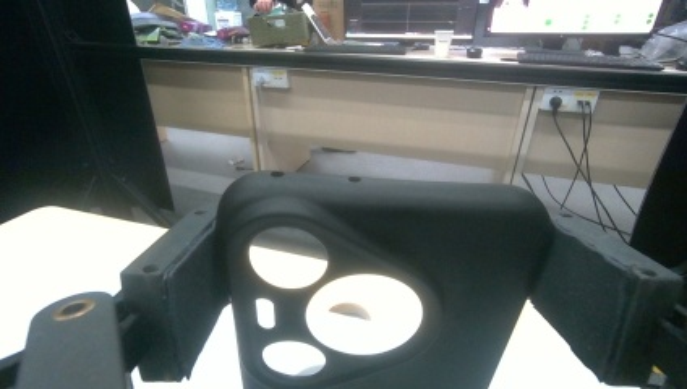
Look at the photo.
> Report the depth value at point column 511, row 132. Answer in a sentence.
Its depth is about 1.41 meters.
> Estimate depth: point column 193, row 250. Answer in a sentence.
The camera is 0.07 meters from point column 193, row 250.
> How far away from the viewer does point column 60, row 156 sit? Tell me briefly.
Looks like 1.32 meters.
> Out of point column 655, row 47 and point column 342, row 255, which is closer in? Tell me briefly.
Should be point column 342, row 255.
